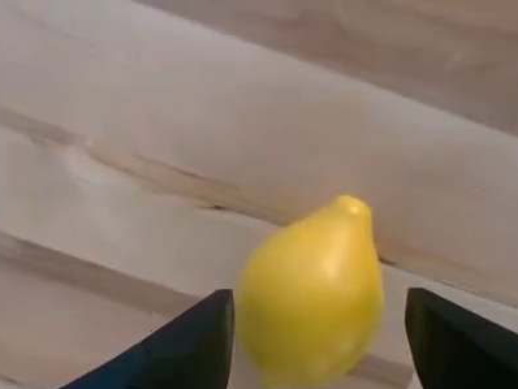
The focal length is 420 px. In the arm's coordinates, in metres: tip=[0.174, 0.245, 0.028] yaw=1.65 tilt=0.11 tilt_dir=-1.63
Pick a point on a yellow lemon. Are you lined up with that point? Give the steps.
Yellow lemon: pixel (309, 311)
Spot straight below the gripper: (320, 292)
Offset right in the image ≈ -0.002 m
Offset up in the image ≈ -0.005 m
Image right, in the arm's axes = (cos(yaw), sin(yaw)) = (cos(1.65), sin(1.65)) = (-0.079, 0.997)
Image up, in the arm's axes = (-sin(yaw), cos(yaw)) = (-0.997, -0.079)
Move = offset right × image right + offset up × image up = -0.002 × (-0.079, 0.997) + (-0.005) × (-0.997, -0.079) = (0.005, -0.002) m
Target = tip + move = (0.174, 0.245) + (0.005, -0.002) = (0.179, 0.243) m
Length of the move = √(0.005² + (-0.002)²) = 0.005 m
Lined up (within 0.02 m)? 0.005 < 0.02, so yes
